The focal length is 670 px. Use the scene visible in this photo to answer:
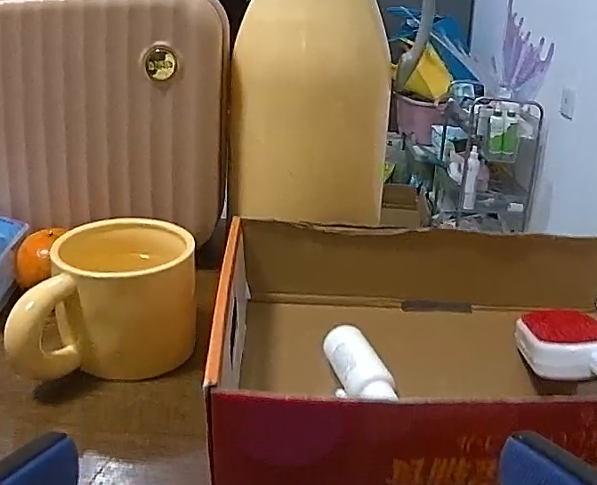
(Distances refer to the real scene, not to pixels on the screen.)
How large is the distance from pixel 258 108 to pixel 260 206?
83mm

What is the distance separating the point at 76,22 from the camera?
1.581 ft

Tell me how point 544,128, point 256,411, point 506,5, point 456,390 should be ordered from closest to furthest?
point 256,411 < point 456,390 < point 544,128 < point 506,5

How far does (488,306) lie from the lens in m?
0.529

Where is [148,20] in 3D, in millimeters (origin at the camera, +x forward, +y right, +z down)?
(485, -115, -172)

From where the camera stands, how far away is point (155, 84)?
1.655ft

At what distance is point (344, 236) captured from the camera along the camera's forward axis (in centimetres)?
50.3

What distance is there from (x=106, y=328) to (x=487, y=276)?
0.298m

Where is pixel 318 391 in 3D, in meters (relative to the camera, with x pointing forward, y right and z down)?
(0.413, 0.013, 0.094)

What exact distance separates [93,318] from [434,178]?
220.1cm

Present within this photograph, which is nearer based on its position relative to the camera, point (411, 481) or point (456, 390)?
point (411, 481)

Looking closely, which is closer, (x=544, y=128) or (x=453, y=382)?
(x=453, y=382)

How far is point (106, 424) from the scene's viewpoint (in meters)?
0.370

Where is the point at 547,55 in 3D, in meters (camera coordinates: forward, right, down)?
(2.026, 0.817, -0.621)

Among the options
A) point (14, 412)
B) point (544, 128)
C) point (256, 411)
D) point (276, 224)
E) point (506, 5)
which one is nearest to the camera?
point (256, 411)

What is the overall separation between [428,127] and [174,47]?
224.2cm

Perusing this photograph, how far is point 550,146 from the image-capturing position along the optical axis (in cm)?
201.0

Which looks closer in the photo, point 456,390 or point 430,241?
point 456,390

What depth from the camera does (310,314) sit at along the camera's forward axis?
1.661 feet

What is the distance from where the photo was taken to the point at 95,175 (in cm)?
53.0

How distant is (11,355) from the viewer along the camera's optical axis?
1.186ft

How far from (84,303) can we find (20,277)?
0.429 ft

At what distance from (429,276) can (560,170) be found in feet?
5.222
